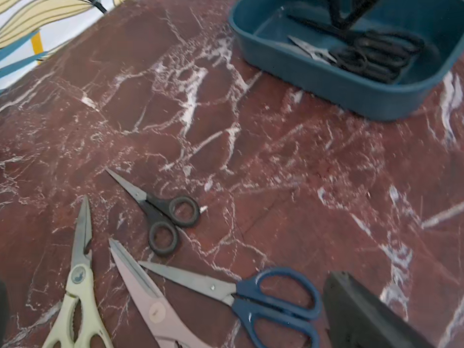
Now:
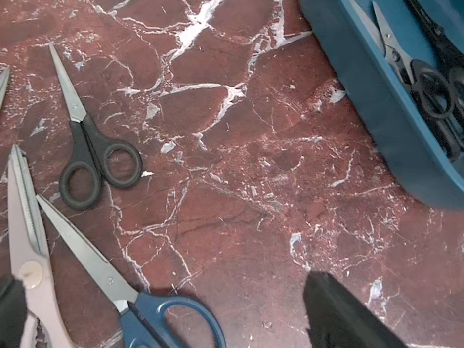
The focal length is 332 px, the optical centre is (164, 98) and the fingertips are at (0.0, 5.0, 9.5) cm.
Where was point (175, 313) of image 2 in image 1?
[268, 286]
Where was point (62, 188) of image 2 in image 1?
[152, 247]
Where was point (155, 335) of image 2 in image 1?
[263, 303]
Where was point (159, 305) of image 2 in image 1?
[255, 283]
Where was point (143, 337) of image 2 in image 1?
[255, 310]
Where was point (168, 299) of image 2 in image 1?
[258, 276]
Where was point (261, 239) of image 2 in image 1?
[299, 206]
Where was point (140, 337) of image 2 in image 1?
[253, 311]
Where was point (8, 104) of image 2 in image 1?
[94, 217]
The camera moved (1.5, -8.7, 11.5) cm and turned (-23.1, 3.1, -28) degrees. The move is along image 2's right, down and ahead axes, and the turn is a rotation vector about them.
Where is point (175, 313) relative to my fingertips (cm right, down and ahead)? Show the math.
Match in image 1: (268, 286)
Lens distortion: small
With the camera's turn undone = (268, 286) rotated by (23.1, -3.1, 28) degrees = (180, 157)
Parallax in y = 157 - 313 = -156 px
Pixels from centre = 157 - 98 = 59 px
Depth = (focal length · move down - pixels from centre · move ahead) / parallax = (332 · (-8.7) - 59 · 11.5) / (-156) = (-2888.4 - 678.5) / (-156) = -3566.9 / (-156) = 22.9 cm
Right of the camera ≈ 0.8 cm
Down from the camera ≈ 13.9 cm
From the fingertips = (right, down, depth) - fingertips = (0.8, 13.9, 22.9) - (0.0, 5.0, 9.5) = (0.8, 8.9, 13.4) cm
Is that point where the fingertips would close? no
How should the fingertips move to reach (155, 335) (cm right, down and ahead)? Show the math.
Match in image 1: (263, 303)
Lens distortion: small
With the camera's turn undone = (263, 303) rotated by (23.1, -3.1, 28) degrees = (170, 165)
Parallax in y = 165 - 335 = -170 px
Pixels from centre = 165 - 98 = 67 px
Depth = (focal length · move down - pixels from centre · move ahead) / parallax = (332 · (-8.7) - 67 · 11.5) / (-170) = (-2888.4 - 770.5) / (-170) = -3658.9 / (-170) = 21.5 cm
Right of the camera ≈ -0.6 cm
Down from the camera ≈ 14.4 cm
From the fingertips = (right, down, depth) - fingertips = (-0.6, 14.4, 21.5) - (0.0, 5.0, 9.5) = (-0.6, 9.4, 12.0) cm
Is that point where the fingertips would close? no
